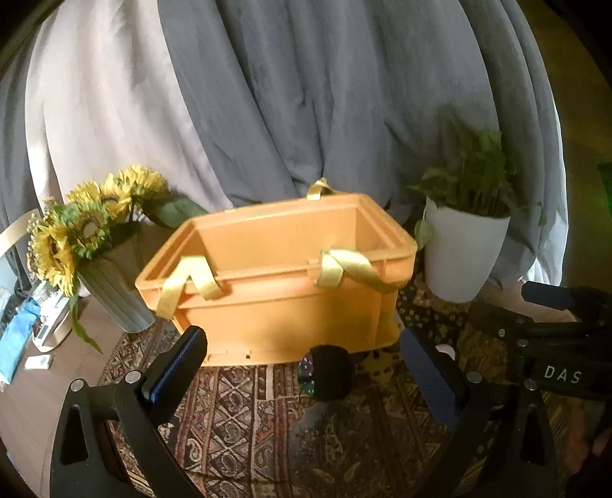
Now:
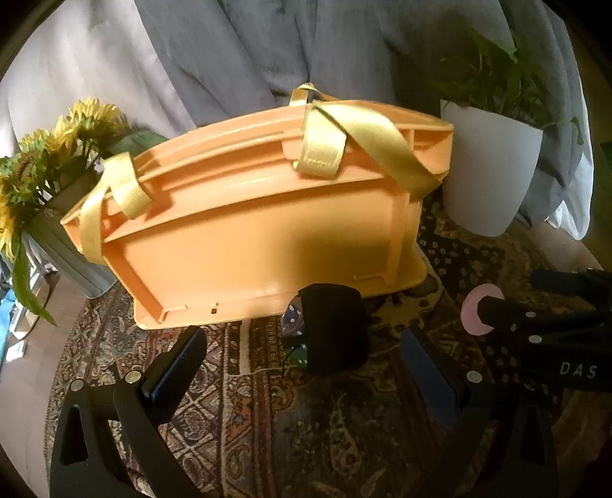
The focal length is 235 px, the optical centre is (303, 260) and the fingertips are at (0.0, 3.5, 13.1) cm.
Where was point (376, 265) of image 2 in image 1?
[362, 332]
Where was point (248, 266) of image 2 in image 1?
[277, 331]
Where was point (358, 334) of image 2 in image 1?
[345, 377]
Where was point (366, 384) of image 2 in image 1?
[350, 408]
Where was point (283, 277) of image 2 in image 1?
[300, 339]
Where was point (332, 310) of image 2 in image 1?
[330, 363]
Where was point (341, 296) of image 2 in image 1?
[336, 354]
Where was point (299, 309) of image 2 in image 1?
[310, 360]
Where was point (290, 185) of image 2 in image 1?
[310, 290]
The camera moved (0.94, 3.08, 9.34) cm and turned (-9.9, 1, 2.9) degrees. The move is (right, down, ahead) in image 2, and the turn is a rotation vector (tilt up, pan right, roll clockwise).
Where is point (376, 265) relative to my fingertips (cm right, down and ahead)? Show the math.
Same point in image 1: (362, 332)
Lens distortion: too large to triangulate
Depth ≈ 18.6 cm
Right of the camera ≈ 6.0 cm
Down from the camera ≈ 0.4 cm
From the fingertips = (right, down, depth) - fingertips = (6.0, 0.4, 18.6) - (0.0, 3.5, 13.1) = (6.0, -3.1, 5.5) cm
Is that point where the fingertips would close? no
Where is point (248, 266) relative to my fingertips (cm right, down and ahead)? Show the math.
Same point in image 1: (277, 331)
Lens distortion: small
Without the rotation = (277, 331) rotated by (9.9, -1, -2.9) degrees = (276, 290)
Parallax in x = 276 - 248 = 28 px
Pixels from centre = 276 - 303 = -27 px
Depth = (focal length * move right - pixels from centre * move ahead) / parallax = (235 * 0.94 - (-27) * 9.34) / 28 = (220.9 - (-252.18)) / 28 = 473.08 / 28 = 16.9 cm
Right of the camera = (x - centre x) * depth / focal length = (248 - 303) * 16.9 / 235 = -4.0 cm
Down from the camera = (y - centre y) * depth / focal length = (266 - 260) * 16.9 / 235 = 0.4 cm
From the fingertips = (right, down, depth) - fingertips = (-4.0, 0.4, 16.9) - (0.0, 3.5, 13.1) = (-4.0, -3.1, 3.8) cm
Is that point where the fingertips would close? no
